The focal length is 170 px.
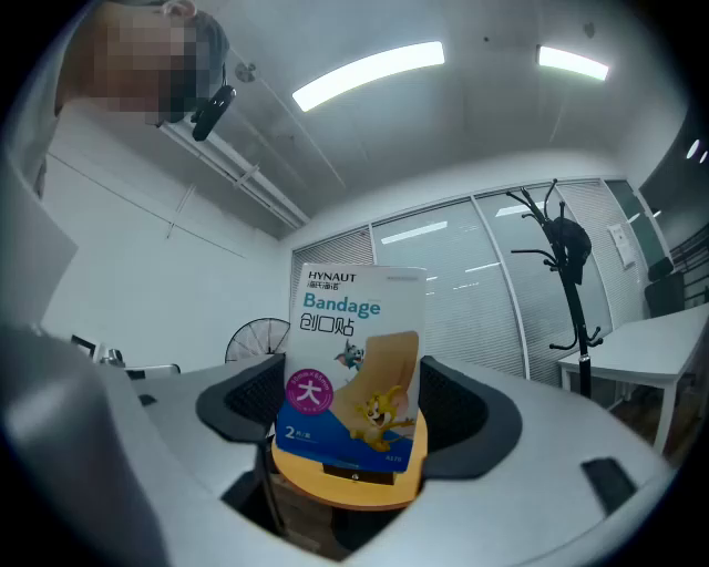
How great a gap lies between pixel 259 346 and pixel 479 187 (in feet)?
8.583

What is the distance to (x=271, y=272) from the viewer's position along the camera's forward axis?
1.991 m

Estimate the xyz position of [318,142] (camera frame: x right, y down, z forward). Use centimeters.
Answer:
(-48.0, -179.2, 180.0)

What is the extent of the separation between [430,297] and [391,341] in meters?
1.360

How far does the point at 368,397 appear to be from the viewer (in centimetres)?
7.9

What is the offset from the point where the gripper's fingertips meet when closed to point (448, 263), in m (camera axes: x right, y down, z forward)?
(0.801, -0.191, 1.211)

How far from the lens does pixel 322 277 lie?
101 mm

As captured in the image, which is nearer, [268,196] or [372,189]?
[268,196]

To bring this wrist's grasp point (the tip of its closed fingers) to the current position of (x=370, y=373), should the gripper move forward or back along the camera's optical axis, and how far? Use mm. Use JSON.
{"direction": "back", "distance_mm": 24}

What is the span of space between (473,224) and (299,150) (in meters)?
2.288

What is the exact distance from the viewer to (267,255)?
2005 mm

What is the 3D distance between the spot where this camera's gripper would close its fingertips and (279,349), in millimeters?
1523

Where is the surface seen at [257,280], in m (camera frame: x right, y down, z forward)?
(-1.131, 0.019, 1.775)

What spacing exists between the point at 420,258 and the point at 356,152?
5.702 ft

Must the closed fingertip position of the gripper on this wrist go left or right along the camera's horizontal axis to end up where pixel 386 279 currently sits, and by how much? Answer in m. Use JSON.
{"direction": "right", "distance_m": 0.025}

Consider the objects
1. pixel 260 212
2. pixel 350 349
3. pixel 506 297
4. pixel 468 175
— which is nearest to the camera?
pixel 350 349

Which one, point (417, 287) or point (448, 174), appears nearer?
point (417, 287)

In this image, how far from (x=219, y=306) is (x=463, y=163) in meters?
2.990

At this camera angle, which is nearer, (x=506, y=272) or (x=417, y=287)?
(x=417, y=287)

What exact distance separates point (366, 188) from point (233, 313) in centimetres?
204.2

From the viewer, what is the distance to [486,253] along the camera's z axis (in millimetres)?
1199

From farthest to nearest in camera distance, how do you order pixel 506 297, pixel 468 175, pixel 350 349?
pixel 468 175 > pixel 506 297 > pixel 350 349

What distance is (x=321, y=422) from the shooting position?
0.077 meters

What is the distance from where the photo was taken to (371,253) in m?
1.648

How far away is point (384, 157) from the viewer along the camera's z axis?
1939 mm

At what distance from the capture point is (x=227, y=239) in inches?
60.94

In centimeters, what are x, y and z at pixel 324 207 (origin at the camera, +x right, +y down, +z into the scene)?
(-41.5, -95.3, 210.3)
